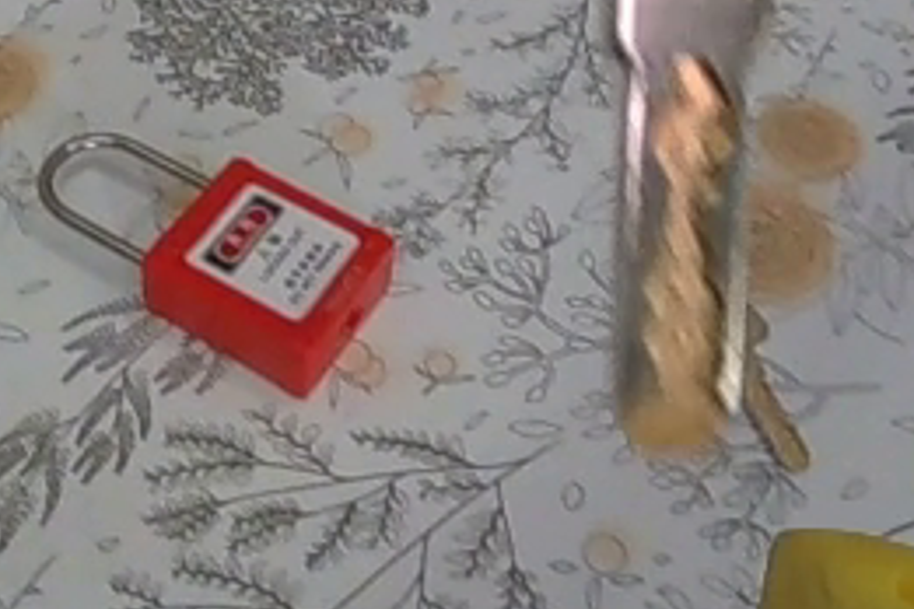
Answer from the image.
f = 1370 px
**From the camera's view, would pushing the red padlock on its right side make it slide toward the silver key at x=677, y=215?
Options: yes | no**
no

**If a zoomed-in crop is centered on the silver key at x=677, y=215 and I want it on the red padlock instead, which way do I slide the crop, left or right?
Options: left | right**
left

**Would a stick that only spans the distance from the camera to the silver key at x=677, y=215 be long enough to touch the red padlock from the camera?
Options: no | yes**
no

